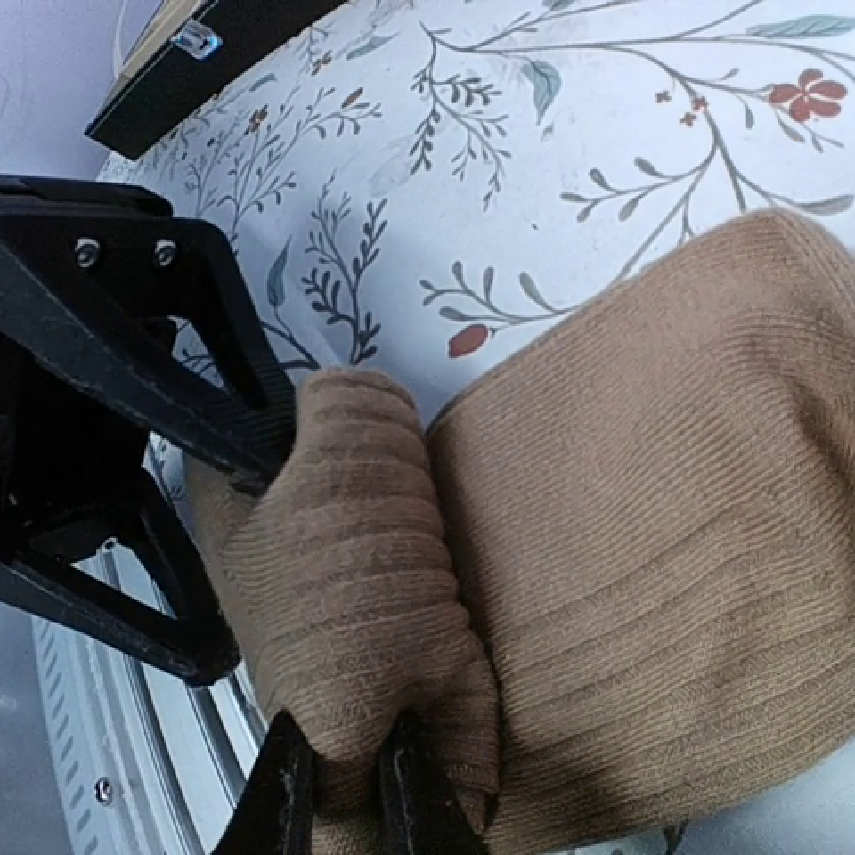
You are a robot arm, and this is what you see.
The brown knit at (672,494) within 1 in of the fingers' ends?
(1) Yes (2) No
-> (2) No
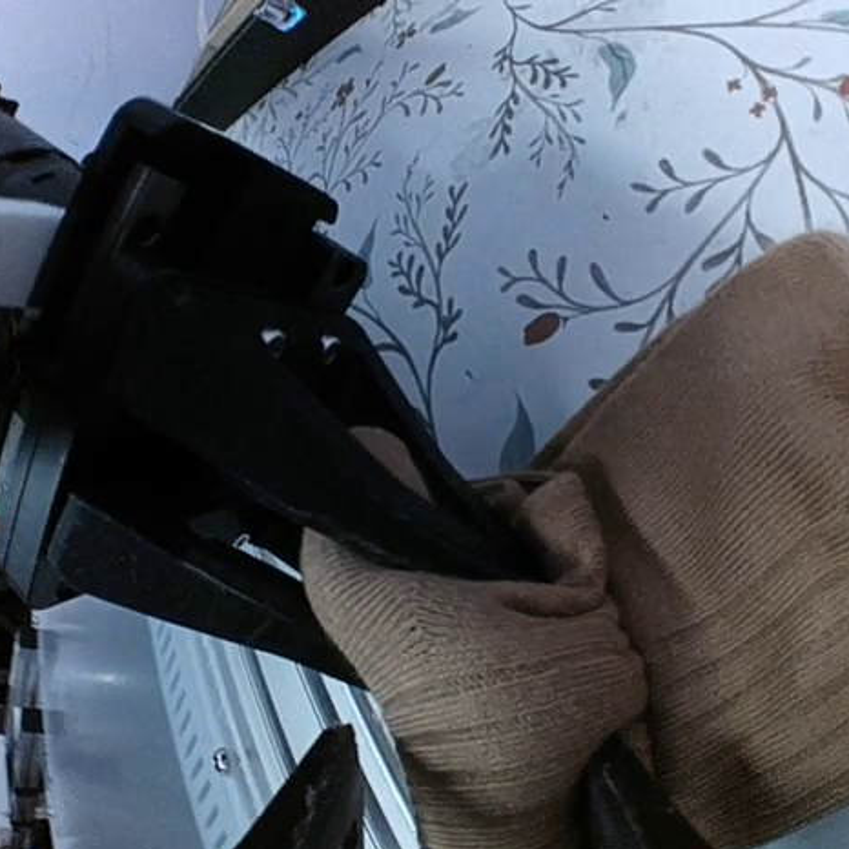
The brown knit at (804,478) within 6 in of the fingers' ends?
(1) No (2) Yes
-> (2) Yes
